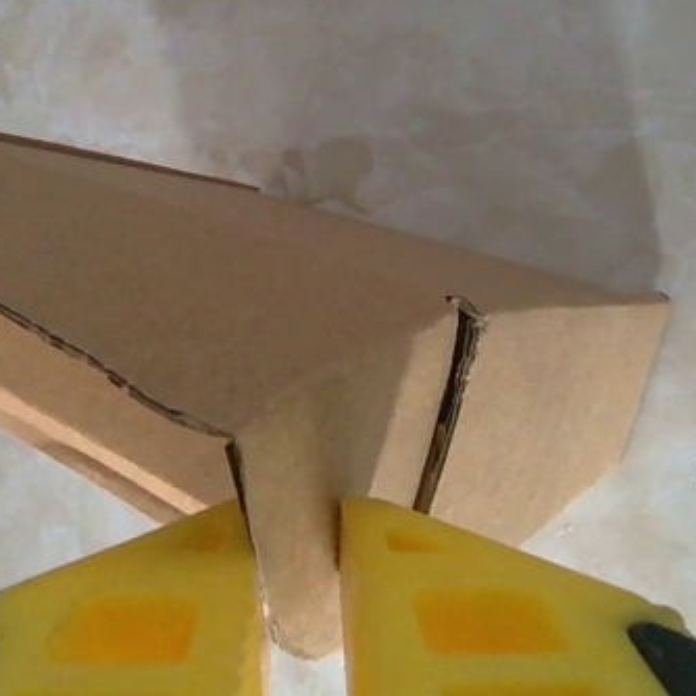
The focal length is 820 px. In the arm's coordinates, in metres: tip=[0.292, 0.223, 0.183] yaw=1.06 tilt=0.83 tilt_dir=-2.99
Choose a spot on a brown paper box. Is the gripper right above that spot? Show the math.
Brown paper box: pixel (205, 340)
Going straight down, the gripper lands at: (466, 491)
Error right in the image ≈ -0.003 m
Error up in the image ≈ 0.022 m
Image right, in the arm's axes = (cos(yaw), sin(yaw)) = (cos(1.06), sin(1.06)) = (0.489, 0.872)
Image up, in the arm's axes = (-sin(yaw), cos(yaw)) = (-0.872, 0.489)
Move = error right * image right + error up * image up = -0.003 * (0.489, 0.872) + 0.022 * (-0.872, 0.489) = (-0.021, 0.008) m
Goal = tip + move = (0.292, 0.223) + (-0.021, 0.008) = (0.271, 0.231) m
Length of the move = sqrt((-0.021)^2 + 0.008^2) = 0.022 m
Lined up (within 0.02 m)? 0.022 >= 0.02, so no
